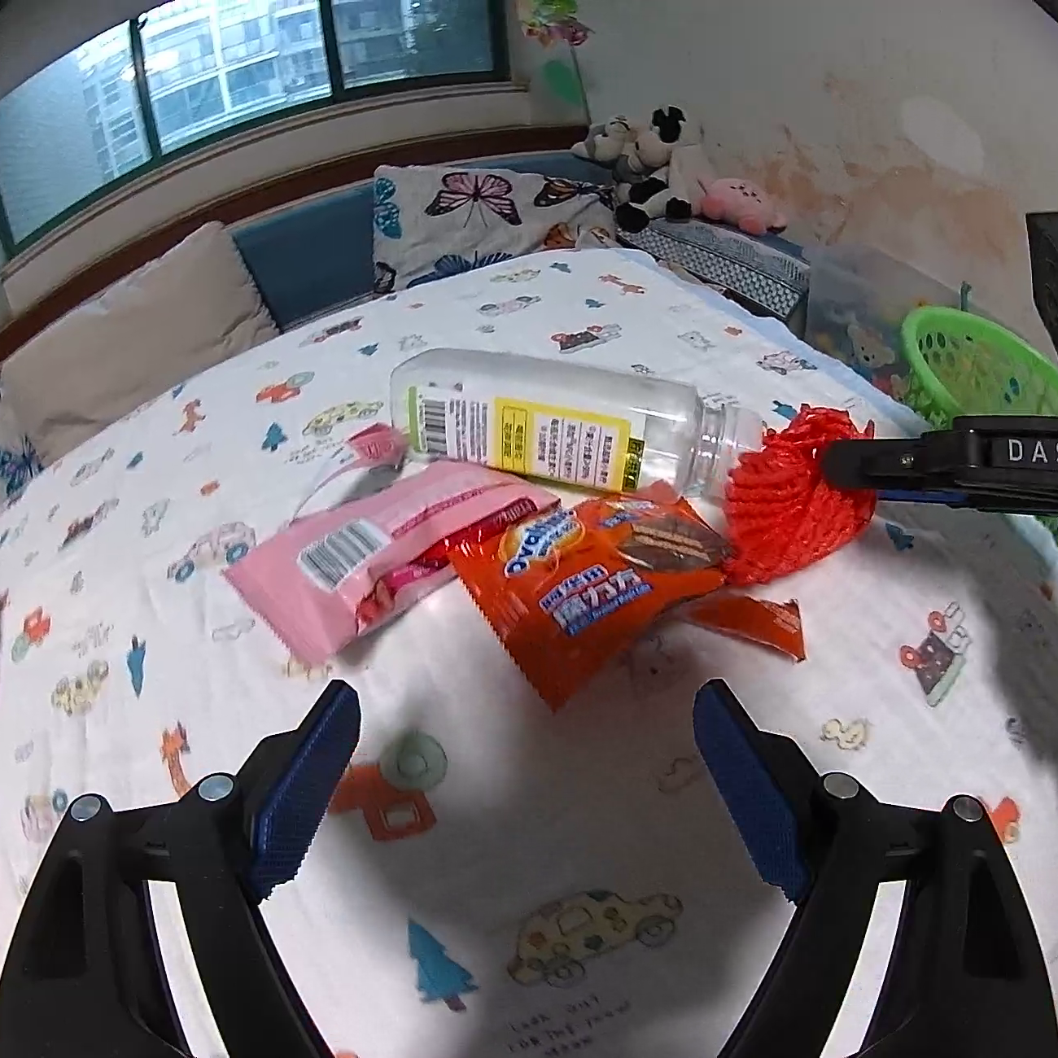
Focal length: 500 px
Prompt: To push the orange snack wrapper at <570, 585> toward the pink wrapper at <335, 574>, should I put my hand on the right or left side of the orange snack wrapper at <570, 585>, as seen from the camera?
Response: right

Prompt: Sweeping a vertical line from the image's left edge toward its right, would it reach the pink wrapper at <335, 574> before the orange snack wrapper at <570, 585>?
Response: yes

